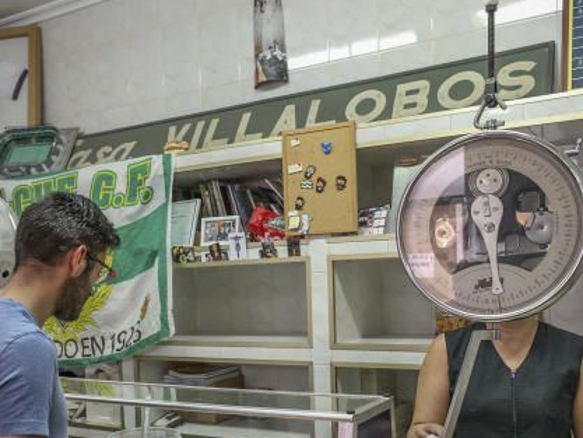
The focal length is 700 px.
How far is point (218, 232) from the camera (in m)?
3.439
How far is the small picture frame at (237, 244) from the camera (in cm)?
331.4
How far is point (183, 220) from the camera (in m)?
3.551
